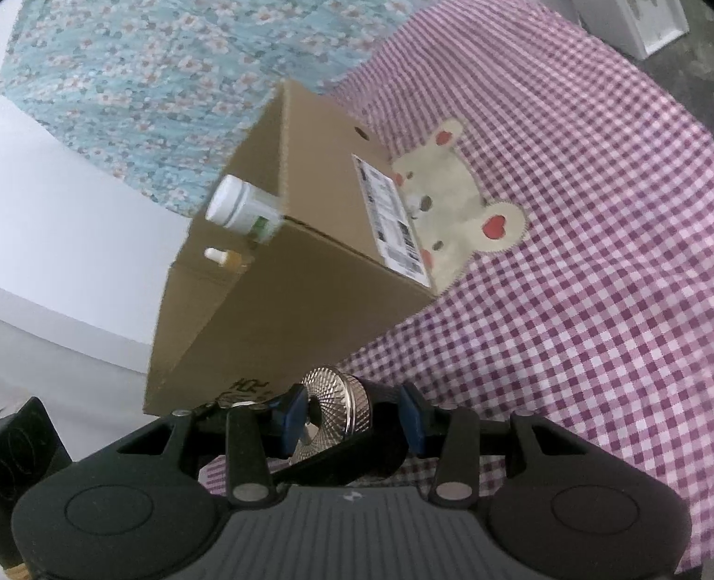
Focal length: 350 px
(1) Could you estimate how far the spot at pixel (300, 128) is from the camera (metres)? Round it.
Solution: approximately 0.20 m
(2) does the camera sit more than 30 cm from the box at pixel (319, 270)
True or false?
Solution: false
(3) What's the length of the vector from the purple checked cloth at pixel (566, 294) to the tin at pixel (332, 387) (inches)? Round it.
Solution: approximately 5 in
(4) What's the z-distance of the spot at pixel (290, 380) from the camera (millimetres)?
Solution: approximately 264 mm
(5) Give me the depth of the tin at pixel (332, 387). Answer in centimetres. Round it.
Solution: approximately 13 cm
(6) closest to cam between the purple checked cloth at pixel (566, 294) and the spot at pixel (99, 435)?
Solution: the purple checked cloth at pixel (566, 294)
